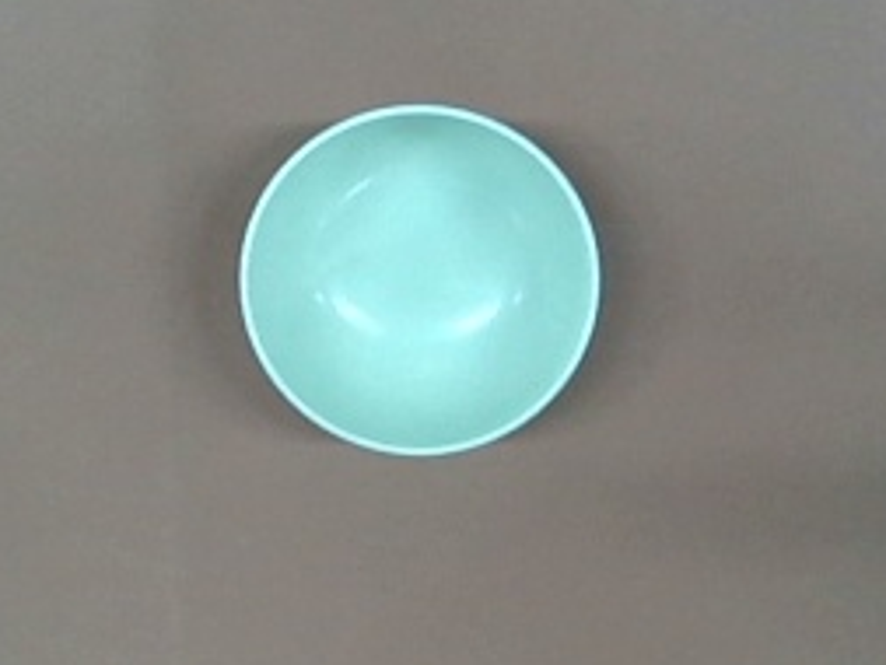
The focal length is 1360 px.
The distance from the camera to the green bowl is 564 mm.
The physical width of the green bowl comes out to 136 mm.
